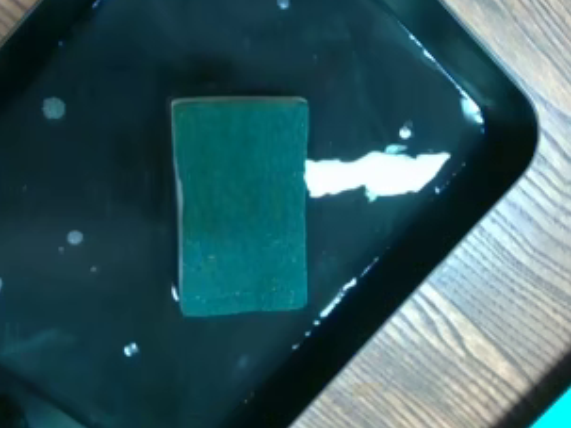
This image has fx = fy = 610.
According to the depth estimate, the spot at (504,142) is 28 centimeters from the camera.
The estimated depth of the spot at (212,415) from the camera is 31 centimeters.
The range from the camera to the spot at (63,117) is 27 centimeters.
